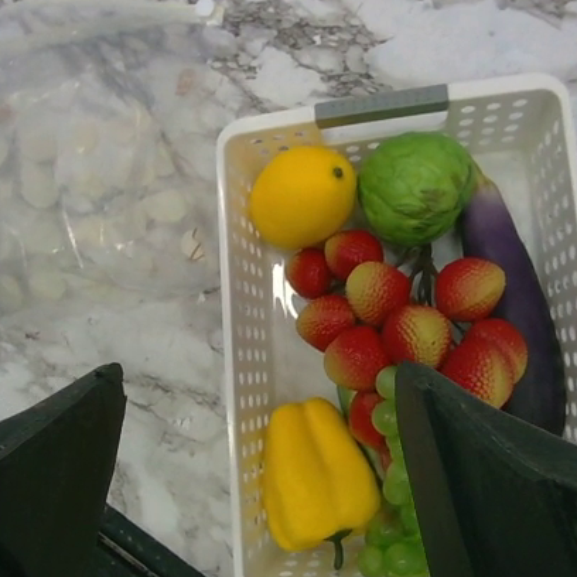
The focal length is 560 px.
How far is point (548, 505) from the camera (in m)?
0.067
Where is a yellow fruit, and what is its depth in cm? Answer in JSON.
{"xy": [304, 191], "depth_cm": 33.9}
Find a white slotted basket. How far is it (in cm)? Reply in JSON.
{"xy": [512, 120], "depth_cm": 34.7}
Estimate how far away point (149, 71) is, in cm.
46.7
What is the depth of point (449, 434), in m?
0.104
